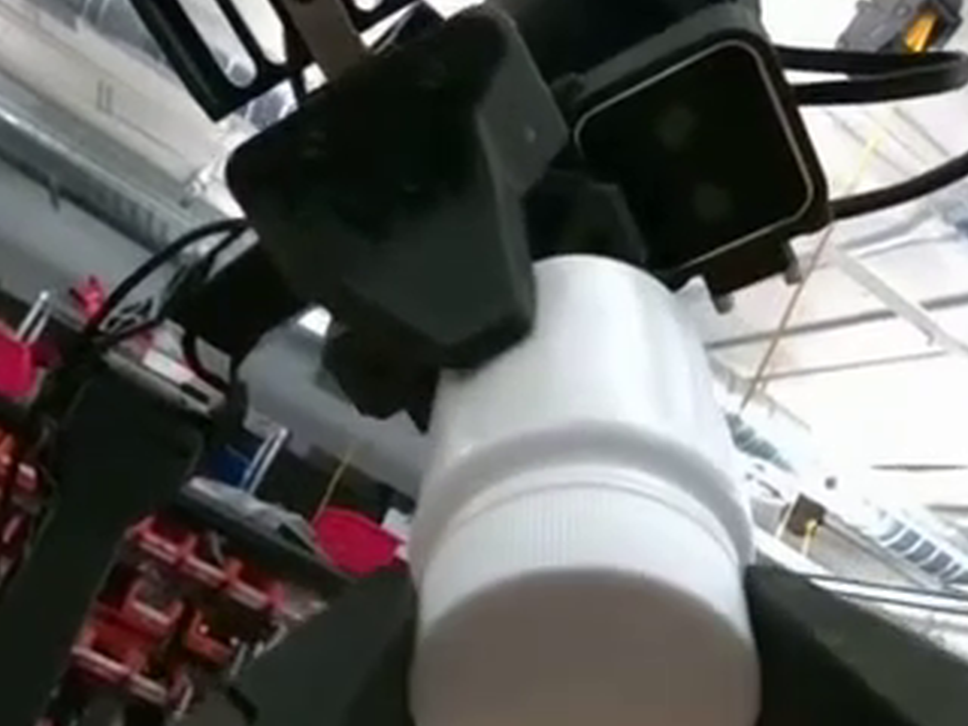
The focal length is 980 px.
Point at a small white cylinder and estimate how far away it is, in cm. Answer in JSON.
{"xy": [582, 536], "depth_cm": 9.2}
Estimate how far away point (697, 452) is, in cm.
10.5
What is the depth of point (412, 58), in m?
0.176
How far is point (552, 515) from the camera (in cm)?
9.5
